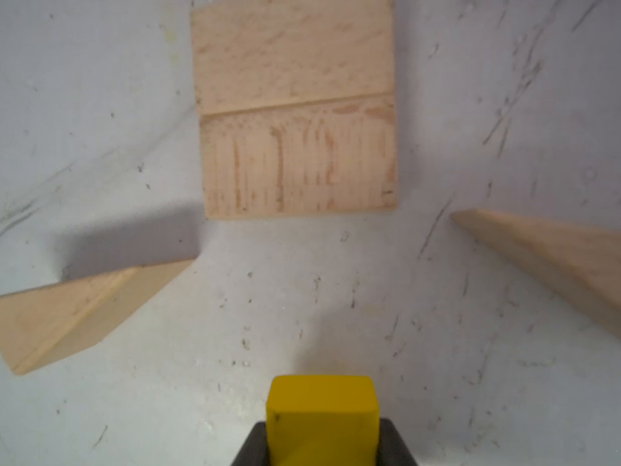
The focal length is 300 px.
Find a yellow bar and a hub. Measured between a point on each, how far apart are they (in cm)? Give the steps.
Yellow bar: at (320, 402), depth ≈ 8.1 cm
Hub: at (297, 112), depth ≈ 8.9 cm
Difference across the image ≈ 7.6 cm
Depth difference = 8.9 - 8.1 = 0.8 cm
Distance = √(difference across the image² + depth difference²) = √(7.6² + 0.8²) = 7.6 cm
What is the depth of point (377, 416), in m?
0.08
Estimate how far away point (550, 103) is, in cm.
9.0
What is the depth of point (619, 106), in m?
0.09
